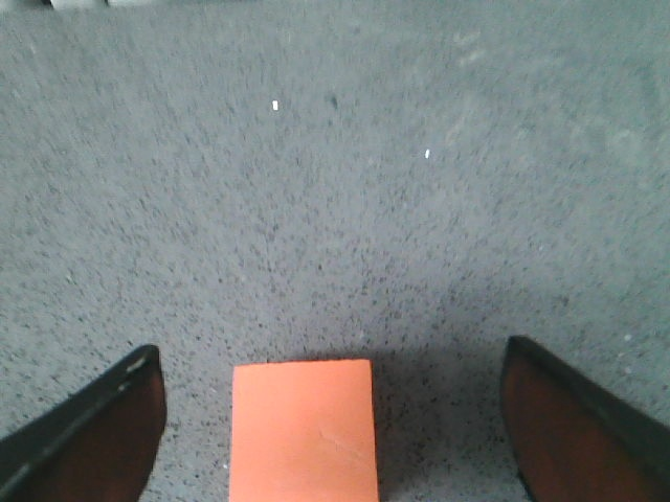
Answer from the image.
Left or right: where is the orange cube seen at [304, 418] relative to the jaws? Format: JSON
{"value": "left"}

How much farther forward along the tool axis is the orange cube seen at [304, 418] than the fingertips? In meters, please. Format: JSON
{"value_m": 0.077}

